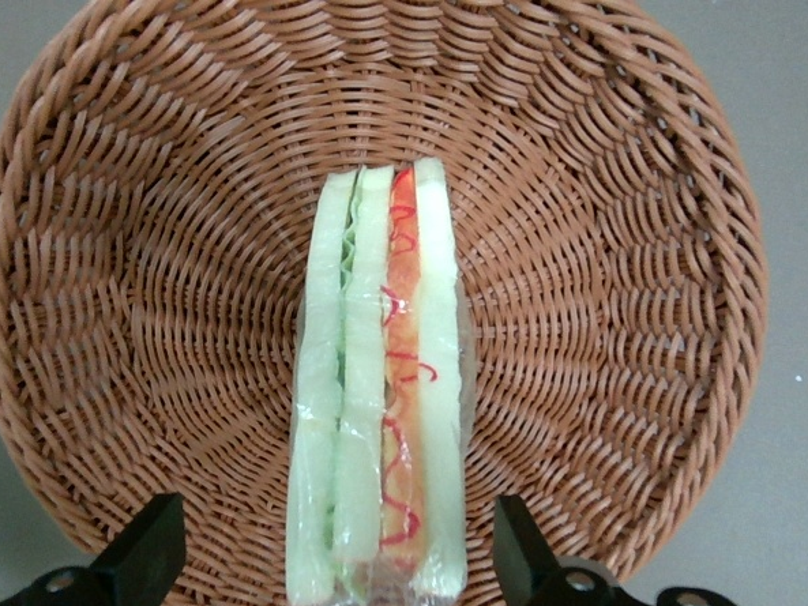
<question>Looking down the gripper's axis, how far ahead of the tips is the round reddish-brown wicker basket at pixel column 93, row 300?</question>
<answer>roughly 7.2 centimeters</answer>
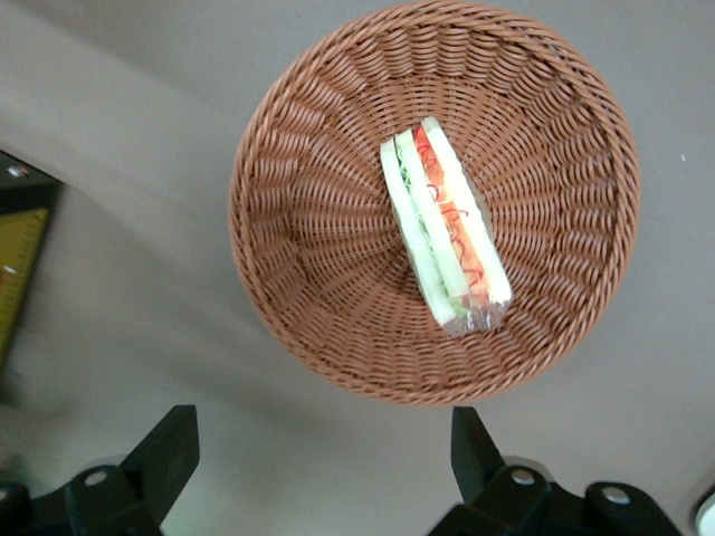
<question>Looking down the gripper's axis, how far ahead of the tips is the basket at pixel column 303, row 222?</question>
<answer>roughly 21.1 centimeters</answer>
